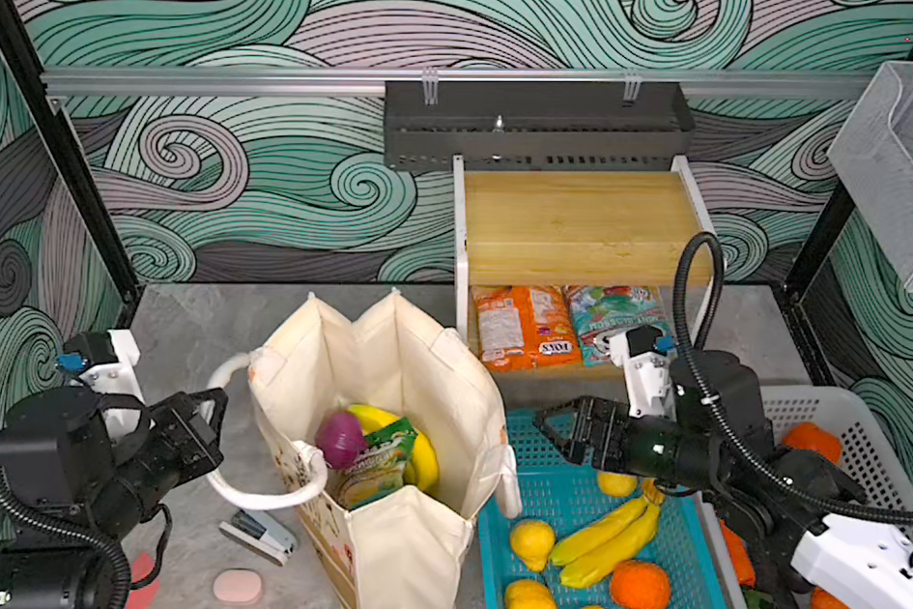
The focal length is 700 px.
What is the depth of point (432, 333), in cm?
80.0
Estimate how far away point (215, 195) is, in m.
1.140
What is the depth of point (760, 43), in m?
0.942
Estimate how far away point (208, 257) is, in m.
1.228
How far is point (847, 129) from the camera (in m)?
0.970
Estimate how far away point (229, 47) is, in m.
0.953
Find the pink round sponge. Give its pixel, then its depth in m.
(233, 587), 0.878 m
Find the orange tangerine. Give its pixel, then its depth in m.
(638, 586), 0.833 m
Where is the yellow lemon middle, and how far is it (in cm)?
(533, 541), 88.4 cm
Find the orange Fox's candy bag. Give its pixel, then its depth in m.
(521, 328), 0.930 m
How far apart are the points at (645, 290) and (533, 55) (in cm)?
35.6
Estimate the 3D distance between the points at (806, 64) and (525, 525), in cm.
73.7
